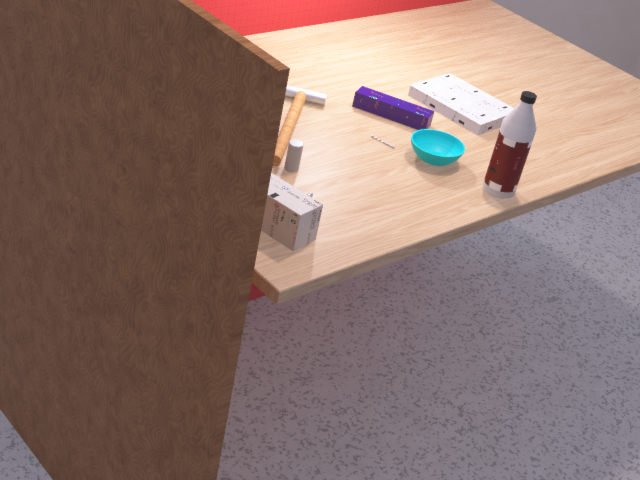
What's the distance to the box at <392, 108> from the camera position (meters)? 2.27m
Could you estimate how far the cylinder at <293, 156> is from the camera (meters)? 1.99m
Using depth, how far is the spot at <282, 140> from the box at <392, 108> (meters)? 0.33m
From where the camera stands, is the spot at <282, 204> or the spot at <198, 15> closer? The spot at <198, 15>
how far is the cylinder at <293, 156> from the bottle at <511, 149> in real life
Answer in meters. 0.43m
Going by depth from the camera, is the spot at <500, 99> the nearer one relative to the bottle at <511, 149>? Return a boolean. False
Nearer to camera: the spot at <153, 360>, or the hammer at <294, 115>? The spot at <153, 360>
